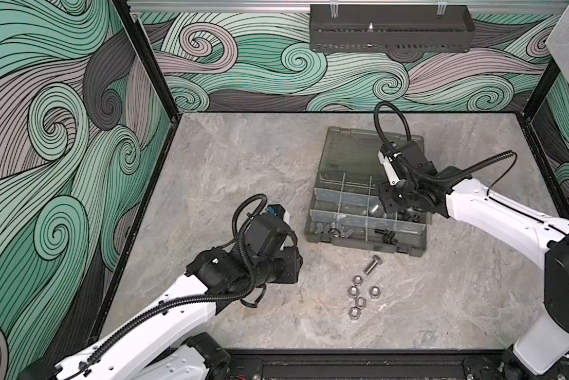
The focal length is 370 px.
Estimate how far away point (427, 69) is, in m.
1.16
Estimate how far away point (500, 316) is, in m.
0.83
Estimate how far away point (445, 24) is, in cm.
95.7
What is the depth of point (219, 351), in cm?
66.8
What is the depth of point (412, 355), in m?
0.79
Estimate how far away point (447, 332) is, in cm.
81.1
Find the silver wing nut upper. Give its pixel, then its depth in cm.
(337, 230), 95.4 cm
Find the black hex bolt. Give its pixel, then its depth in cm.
(389, 237), 93.9 cm
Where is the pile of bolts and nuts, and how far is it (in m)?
(354, 313), 0.835 m
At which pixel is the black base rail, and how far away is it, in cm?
(488, 371), 75.1 cm
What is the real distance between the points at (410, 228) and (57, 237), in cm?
78.2
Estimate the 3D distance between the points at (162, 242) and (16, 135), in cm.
40.8
